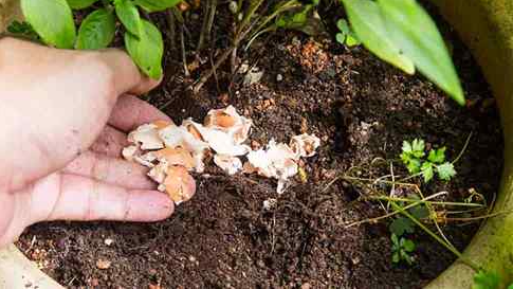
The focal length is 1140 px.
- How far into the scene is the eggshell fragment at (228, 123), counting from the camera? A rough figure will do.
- It's 22 in away.
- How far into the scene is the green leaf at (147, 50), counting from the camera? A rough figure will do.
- It's 20 in away.
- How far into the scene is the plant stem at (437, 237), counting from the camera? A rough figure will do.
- It's 21 in away.
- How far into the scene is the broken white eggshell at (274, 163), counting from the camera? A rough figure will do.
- It's 22 in away.
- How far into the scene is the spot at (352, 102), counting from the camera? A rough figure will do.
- It's 23 in away.
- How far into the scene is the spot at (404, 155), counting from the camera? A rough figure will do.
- It's 22 in away.
